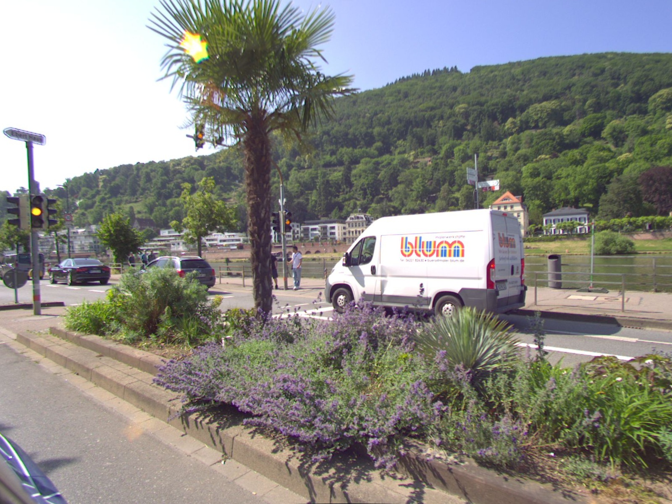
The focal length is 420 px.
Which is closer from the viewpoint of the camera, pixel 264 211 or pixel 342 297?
pixel 264 211

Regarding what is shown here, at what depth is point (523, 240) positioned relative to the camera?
9555 mm

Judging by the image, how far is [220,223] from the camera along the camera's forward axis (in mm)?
25736

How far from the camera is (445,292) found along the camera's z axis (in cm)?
907

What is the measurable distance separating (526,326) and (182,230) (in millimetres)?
22098

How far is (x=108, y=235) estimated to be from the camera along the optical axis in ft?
108

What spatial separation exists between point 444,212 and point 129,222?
31279mm

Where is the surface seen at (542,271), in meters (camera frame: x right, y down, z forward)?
(5.38, 0.49, 10.74)

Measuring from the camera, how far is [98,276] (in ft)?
76.0

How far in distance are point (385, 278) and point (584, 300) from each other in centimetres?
574

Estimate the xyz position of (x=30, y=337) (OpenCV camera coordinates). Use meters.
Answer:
(-5.22, 1.41, 7.35)

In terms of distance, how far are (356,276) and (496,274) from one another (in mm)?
3484

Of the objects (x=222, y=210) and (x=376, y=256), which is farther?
(x=222, y=210)

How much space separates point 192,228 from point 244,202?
21.4m

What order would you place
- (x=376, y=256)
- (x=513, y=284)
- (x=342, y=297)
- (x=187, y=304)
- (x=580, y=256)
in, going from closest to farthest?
(x=187, y=304) → (x=513, y=284) → (x=376, y=256) → (x=342, y=297) → (x=580, y=256)

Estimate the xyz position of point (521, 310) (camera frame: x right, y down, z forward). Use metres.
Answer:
(3.94, 1.20, 8.77)

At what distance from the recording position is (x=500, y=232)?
28.1 feet

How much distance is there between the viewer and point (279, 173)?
17.4m

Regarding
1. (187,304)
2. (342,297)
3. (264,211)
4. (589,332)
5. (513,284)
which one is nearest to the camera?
(264,211)

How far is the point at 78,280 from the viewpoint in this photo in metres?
22.7

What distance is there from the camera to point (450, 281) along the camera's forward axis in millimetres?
8741

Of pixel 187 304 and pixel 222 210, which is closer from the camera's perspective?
pixel 187 304

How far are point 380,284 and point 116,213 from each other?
3036cm
